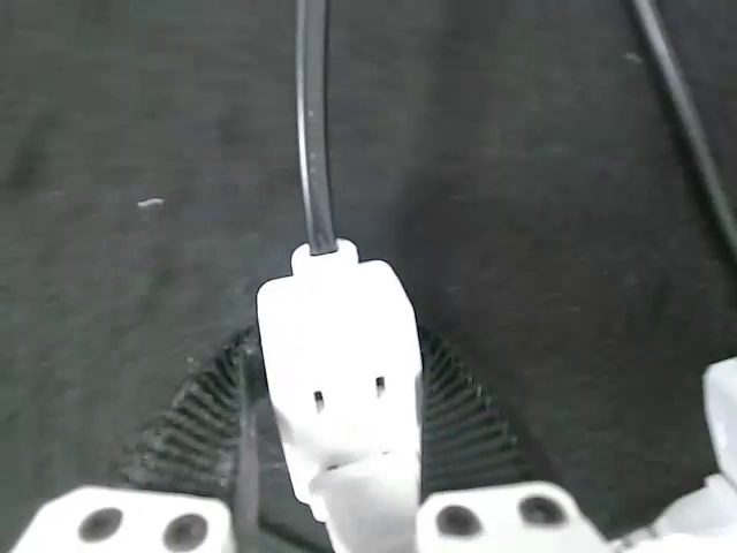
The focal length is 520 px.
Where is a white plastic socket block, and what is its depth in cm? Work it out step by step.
Pixel: (354, 373)
Opposite edges: (268, 380), (420, 356)
Span in pixels = √((420 - 268)² + (380 - 356)²) = 154 px
Real span ≈ 3.2 cm
Distance = focal length × real span / span in pixels = 520 × 3.2 / 154 = 10.8 cm
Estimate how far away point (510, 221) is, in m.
0.13
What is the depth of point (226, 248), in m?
0.14
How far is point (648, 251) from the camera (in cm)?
13.4
